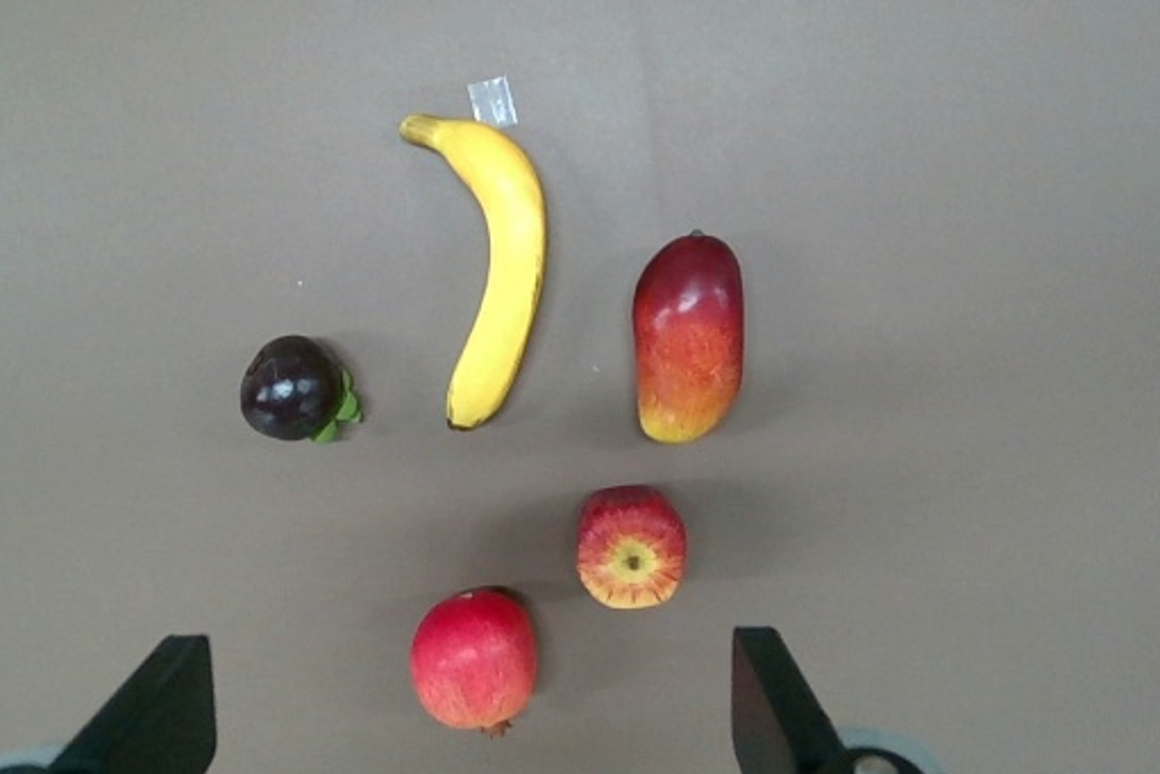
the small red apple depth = 19 inches
